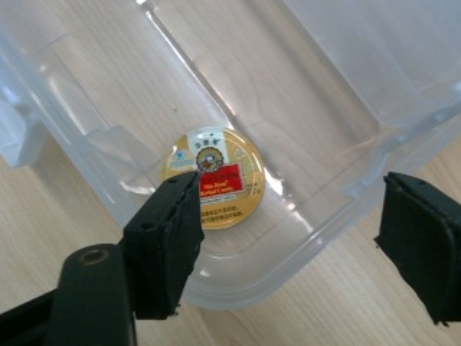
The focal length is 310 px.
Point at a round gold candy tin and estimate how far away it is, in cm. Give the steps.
Pixel: (212, 150)
Edges: (186, 134), (249, 213)
Span in the image = sqrt((249 - 186)**2 + (213 - 134)**2) = 101 px
Physical span ~ 6.8 cm
Depth = focal length * physical span / span in the image = 310 * 6.8 / 101 = 20.9 cm
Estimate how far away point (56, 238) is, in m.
0.218
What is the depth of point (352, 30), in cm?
26.3
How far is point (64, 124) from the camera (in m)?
0.227
